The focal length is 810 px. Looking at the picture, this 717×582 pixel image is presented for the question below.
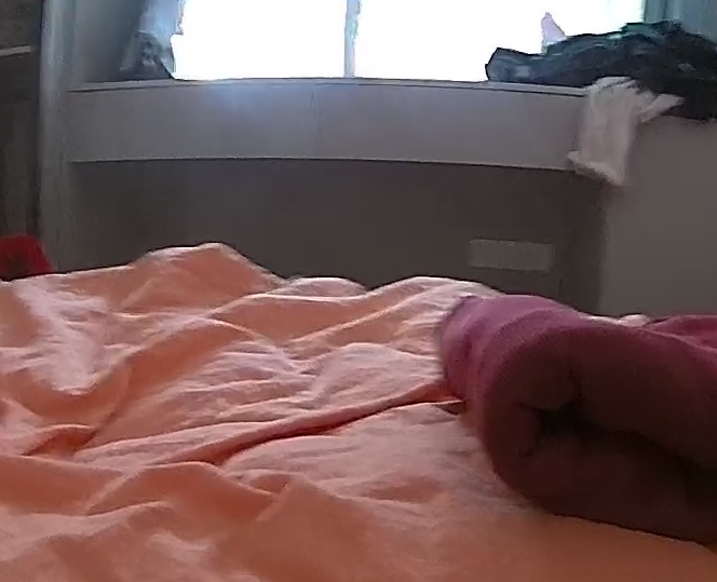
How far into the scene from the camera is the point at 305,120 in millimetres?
1972

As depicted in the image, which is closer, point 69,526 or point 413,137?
point 69,526

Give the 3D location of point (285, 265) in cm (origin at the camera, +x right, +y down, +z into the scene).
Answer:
(-22.6, -8.2, 252.6)

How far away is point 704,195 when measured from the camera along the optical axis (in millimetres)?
1876

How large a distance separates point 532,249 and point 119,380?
203.3 centimetres

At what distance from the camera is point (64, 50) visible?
1912 millimetres

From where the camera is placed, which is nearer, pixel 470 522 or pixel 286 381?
pixel 470 522

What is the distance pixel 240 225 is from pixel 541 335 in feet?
7.527

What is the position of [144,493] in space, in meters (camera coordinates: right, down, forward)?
(-0.086, 0.079, 0.309)

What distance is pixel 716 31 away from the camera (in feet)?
7.332

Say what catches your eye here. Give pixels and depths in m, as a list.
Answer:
- dark red garment [690, 415]: 0.262 m
- orange bedsheet [53, 436]: 0.478 m

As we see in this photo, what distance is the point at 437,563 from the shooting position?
245mm

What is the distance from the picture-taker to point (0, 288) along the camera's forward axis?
36.62 inches

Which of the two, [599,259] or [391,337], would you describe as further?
[599,259]

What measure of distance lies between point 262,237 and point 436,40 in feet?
2.920

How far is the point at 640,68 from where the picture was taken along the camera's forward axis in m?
1.859

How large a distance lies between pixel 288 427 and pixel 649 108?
1637mm

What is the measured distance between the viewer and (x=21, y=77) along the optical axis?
2.227 metres
